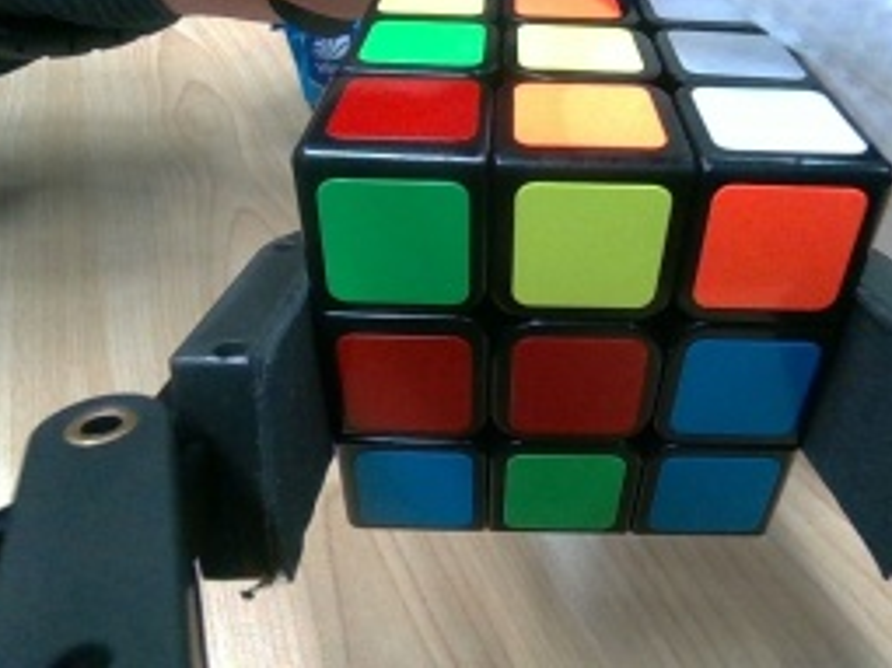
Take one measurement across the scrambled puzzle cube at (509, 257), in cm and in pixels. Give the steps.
Physical size ≈ 5.7 cm
Endpoints: (307, 254), (860, 263)
Apparent size = √((860 − 307)² + (263 − 254)²) = 553 px
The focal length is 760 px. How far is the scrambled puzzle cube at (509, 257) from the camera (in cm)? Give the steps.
Depth = focal length × physical size / apparent size = 760 × 5.7 / 553 = 7.8 cm
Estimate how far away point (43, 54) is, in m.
0.195
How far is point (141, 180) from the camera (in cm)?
27.3
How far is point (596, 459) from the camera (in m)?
0.092
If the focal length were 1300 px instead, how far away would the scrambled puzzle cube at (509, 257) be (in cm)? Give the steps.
Depth = focal length × physical size / apparent size = 1300 × 5.7 / 553 = 13.4 cm
